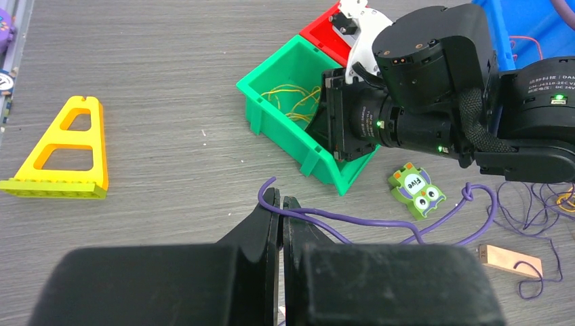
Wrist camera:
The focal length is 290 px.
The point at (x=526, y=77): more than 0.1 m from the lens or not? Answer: yes
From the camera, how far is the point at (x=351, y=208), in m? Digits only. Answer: 0.388
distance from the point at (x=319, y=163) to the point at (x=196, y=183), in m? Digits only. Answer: 0.157
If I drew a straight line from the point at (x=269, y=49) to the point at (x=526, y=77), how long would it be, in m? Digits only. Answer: 0.355
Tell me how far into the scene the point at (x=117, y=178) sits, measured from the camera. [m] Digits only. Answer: 0.362
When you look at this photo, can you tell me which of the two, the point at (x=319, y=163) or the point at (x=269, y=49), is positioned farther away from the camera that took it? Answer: point at (x=269, y=49)
